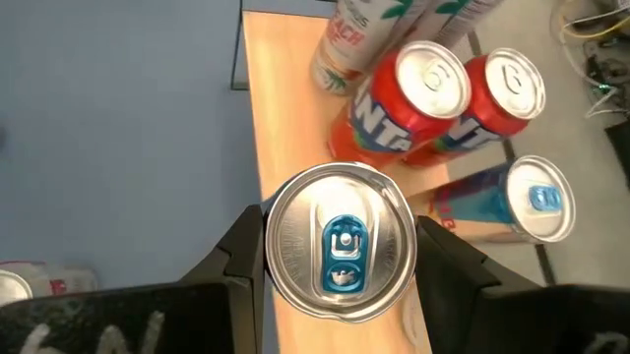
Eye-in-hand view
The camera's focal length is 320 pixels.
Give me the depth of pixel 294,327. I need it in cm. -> 24 cm
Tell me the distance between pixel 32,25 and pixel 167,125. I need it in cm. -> 20 cm
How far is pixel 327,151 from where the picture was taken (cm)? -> 30 cm
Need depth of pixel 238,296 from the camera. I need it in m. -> 0.07 m
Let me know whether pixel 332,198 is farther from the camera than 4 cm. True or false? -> true
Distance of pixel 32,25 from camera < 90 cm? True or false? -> true
